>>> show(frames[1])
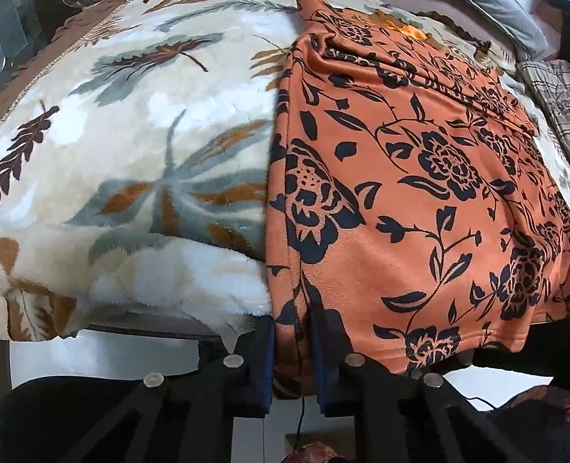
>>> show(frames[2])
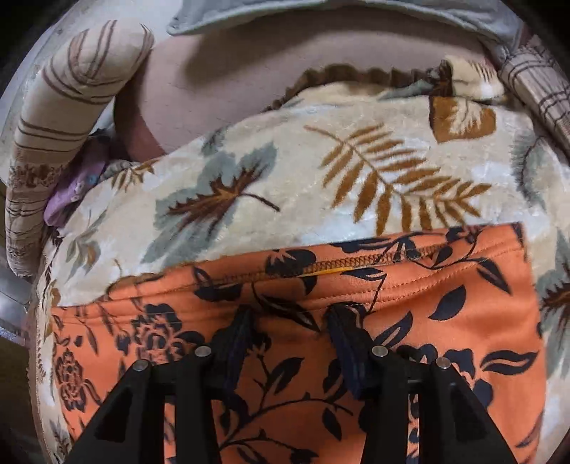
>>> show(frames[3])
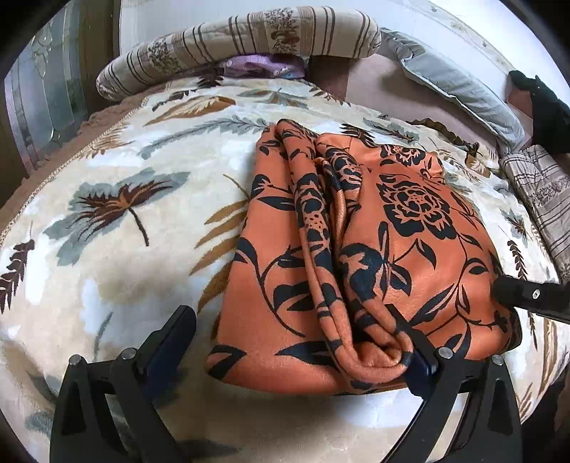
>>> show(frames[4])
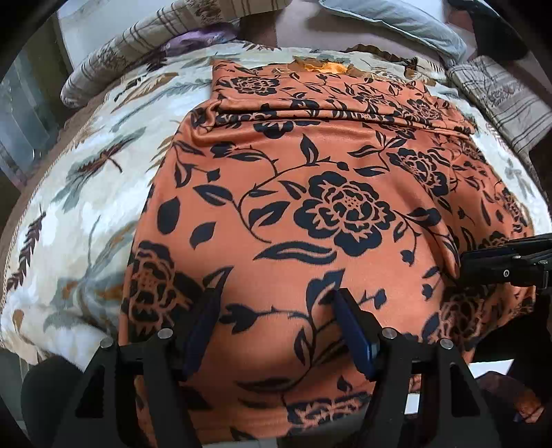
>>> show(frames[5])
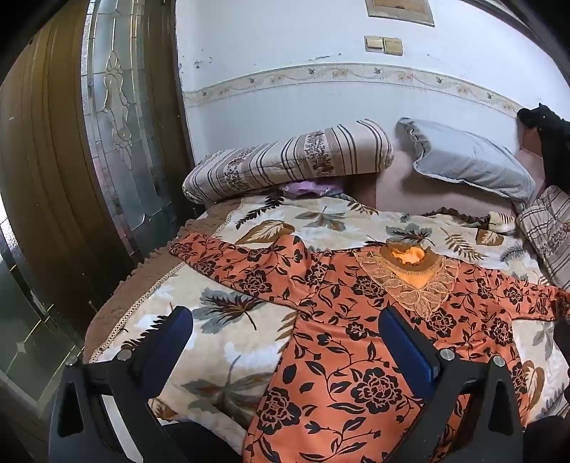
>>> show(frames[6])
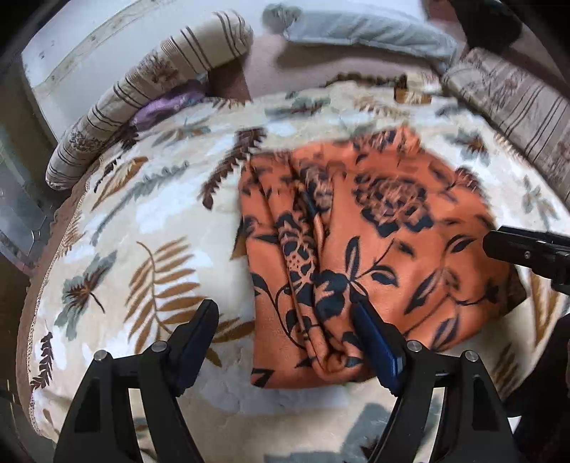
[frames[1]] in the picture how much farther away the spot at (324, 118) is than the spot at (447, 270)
The spot at (324, 118) is 2.5 centimetres farther back.

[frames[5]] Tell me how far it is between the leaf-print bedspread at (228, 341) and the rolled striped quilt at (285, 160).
Roughly 50.7 centimetres.

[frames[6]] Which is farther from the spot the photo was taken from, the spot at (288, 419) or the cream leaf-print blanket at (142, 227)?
The cream leaf-print blanket at (142, 227), I'd say.

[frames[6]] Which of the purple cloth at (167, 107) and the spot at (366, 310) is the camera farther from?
I'd go with the purple cloth at (167, 107).

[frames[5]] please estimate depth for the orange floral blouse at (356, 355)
It's roughly 28.7 centimetres from the lens.

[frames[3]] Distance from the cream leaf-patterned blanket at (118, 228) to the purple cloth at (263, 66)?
roughly 47.8 centimetres

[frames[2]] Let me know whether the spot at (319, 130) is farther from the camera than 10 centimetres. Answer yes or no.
Yes.

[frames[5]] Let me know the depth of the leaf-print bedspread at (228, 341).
32.8 centimetres, roughly.

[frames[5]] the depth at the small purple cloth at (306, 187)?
Looks like 68.0 centimetres.

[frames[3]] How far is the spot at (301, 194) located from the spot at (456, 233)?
About 11.6 centimetres, straight-line.

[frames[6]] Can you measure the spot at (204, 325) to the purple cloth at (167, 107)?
roughly 53.8 centimetres

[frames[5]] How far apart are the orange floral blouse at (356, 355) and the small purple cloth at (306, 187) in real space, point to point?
Estimated: 53.0 centimetres.

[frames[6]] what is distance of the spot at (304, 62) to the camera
The spot at (304, 62) sits about 42.1 centimetres away.

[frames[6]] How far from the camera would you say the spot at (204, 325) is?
I'd estimate 9.0 centimetres.

